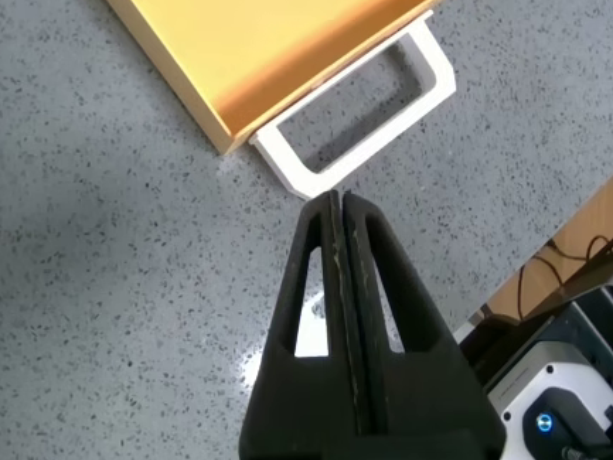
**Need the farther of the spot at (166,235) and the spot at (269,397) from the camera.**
The spot at (166,235).

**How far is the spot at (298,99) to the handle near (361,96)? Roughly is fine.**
~8 centimetres.

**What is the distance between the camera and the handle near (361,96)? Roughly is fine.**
~34 centimetres.

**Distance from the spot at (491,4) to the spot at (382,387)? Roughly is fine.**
~39 centimetres.

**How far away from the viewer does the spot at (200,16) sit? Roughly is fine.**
~31 centimetres.

